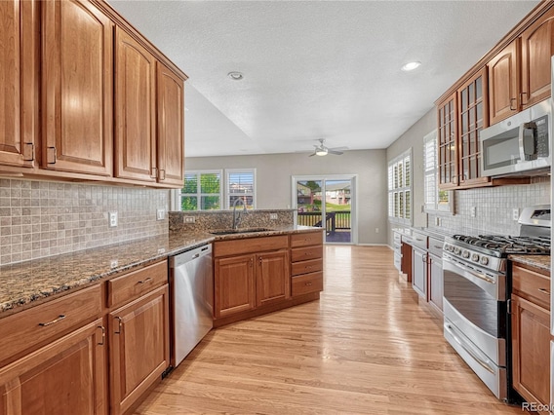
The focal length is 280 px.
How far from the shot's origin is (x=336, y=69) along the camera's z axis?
294 centimetres

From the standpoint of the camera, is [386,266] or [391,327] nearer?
[391,327]

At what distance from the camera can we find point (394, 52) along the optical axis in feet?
8.54

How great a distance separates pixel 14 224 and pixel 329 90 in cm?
328

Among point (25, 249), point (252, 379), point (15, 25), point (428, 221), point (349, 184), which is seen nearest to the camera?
point (15, 25)

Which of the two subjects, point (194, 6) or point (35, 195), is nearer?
point (35, 195)

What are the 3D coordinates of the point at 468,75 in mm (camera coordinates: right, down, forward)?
(1810, -1249, 2684)

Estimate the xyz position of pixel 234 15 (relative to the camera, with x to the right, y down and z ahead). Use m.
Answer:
(-0.31, -1.41, 2.06)

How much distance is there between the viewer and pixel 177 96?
2548 millimetres

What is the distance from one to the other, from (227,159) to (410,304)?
6533 mm

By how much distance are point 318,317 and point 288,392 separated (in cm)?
122

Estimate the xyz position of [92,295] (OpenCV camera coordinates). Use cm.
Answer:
(-84, 40, 127)

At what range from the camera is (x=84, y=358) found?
4.00 ft

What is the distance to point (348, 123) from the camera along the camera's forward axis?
5.08m

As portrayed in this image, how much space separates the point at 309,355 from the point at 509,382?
1.25 m

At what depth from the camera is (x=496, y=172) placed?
221 centimetres

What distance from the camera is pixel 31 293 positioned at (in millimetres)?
1003

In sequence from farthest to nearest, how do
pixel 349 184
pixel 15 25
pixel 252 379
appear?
pixel 349 184 > pixel 252 379 > pixel 15 25

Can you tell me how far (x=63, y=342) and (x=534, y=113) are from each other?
2.85 metres

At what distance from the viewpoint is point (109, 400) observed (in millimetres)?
1366

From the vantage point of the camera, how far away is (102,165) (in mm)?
1703

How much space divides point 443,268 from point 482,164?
946 millimetres

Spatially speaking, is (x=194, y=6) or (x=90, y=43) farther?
(x=194, y=6)
